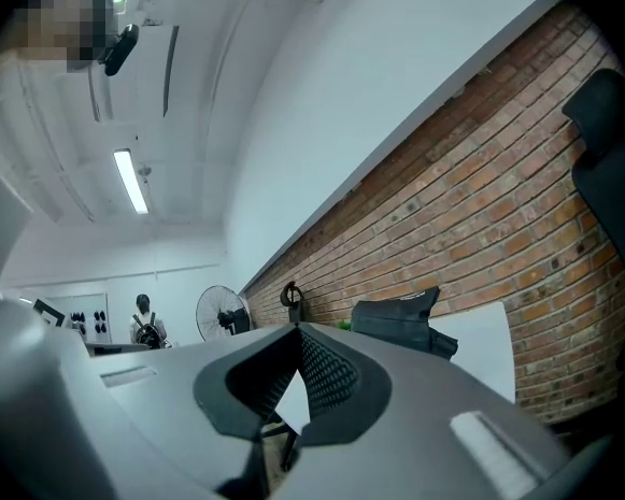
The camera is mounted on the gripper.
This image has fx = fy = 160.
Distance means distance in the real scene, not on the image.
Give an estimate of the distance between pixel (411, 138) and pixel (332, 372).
77.7 centimeters

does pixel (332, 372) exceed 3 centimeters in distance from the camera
Yes

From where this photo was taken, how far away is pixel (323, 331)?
9.7 centimeters

